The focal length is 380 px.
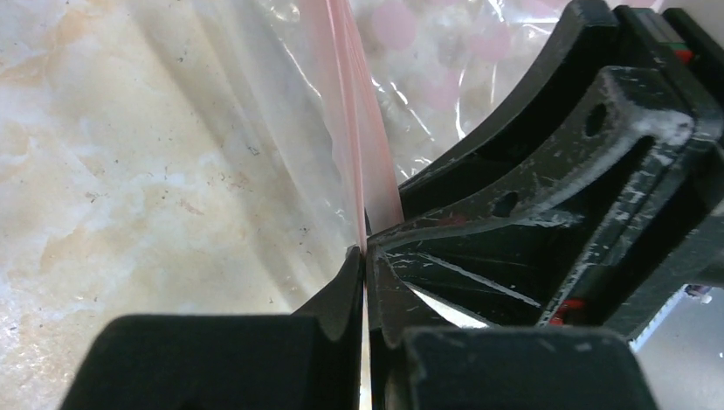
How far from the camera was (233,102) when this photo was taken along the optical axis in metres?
0.18

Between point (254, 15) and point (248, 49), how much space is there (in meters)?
0.02

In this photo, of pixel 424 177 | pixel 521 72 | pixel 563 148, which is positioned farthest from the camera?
pixel 521 72

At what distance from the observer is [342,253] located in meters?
0.21

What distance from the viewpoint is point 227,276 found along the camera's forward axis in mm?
182

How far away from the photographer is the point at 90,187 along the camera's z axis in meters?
0.15

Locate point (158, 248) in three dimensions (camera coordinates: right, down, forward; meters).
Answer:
(-0.090, 0.019, 0.168)

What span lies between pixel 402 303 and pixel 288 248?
0.12 metres

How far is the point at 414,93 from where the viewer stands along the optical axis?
21.9cm

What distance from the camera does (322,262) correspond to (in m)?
0.20

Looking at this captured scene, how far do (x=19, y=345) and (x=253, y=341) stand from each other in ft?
0.58

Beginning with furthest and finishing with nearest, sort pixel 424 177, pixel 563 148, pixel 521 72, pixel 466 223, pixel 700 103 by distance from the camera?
pixel 521 72
pixel 424 177
pixel 466 223
pixel 563 148
pixel 700 103

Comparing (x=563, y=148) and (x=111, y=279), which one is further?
(x=111, y=279)

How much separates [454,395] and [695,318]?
499 millimetres

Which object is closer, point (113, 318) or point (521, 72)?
point (113, 318)

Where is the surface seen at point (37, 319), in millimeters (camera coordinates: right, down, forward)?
(-130, 46, 151)

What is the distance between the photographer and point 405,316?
0.08m

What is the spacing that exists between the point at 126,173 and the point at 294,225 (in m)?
0.08

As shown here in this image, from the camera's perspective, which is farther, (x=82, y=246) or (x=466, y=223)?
(x=82, y=246)

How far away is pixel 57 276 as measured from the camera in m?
0.15

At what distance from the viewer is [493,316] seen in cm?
14.5

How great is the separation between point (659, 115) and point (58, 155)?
0.639 feet

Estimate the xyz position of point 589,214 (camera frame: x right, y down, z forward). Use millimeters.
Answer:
(61, 3, 99)
